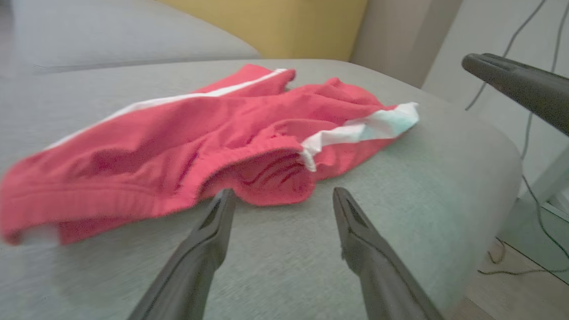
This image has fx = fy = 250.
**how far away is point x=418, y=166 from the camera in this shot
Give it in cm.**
Roughly 28.2 cm from the viewpoint.

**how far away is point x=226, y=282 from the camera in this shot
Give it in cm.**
Roughly 13.8 cm from the viewpoint.

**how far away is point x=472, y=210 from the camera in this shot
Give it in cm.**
Roughly 24.8 cm from the viewpoint.

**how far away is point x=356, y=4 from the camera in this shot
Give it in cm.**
Roughly 79.9 cm from the viewpoint.

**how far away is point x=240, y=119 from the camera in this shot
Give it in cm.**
Roughly 19.1 cm from the viewpoint.

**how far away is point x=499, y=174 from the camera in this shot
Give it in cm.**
Roughly 32.0 cm from the viewpoint.

